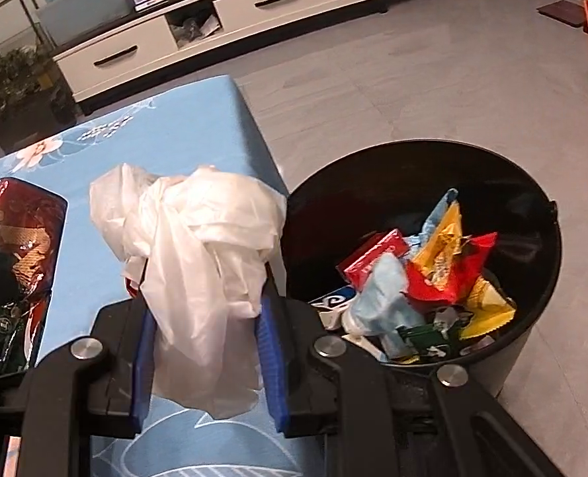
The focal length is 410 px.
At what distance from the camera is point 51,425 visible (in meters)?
0.053

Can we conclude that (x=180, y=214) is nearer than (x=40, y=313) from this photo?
Yes

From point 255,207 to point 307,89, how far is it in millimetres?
1411

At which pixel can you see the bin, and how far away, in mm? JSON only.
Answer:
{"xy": [415, 195], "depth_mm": 383}

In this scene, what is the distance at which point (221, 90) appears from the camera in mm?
549

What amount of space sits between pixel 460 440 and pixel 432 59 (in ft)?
5.059

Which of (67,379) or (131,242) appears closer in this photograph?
(67,379)

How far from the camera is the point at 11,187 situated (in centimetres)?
19.0

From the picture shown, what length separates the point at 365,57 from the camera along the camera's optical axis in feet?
4.894

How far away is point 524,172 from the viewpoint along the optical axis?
0.281m

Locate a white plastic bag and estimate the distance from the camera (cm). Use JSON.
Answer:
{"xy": [197, 241], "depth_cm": 10.5}

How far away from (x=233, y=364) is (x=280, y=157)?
1088mm

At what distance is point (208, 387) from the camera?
106 mm

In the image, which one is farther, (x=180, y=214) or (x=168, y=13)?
(x=168, y=13)

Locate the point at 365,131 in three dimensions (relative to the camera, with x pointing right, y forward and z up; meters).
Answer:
(0.213, 1.143, 0.302)

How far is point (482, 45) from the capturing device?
134.3cm

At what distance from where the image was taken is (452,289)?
0.788 ft

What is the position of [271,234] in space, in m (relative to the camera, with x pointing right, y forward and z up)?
(-0.006, 0.113, 0.001)

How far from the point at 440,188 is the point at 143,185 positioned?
31.4 centimetres
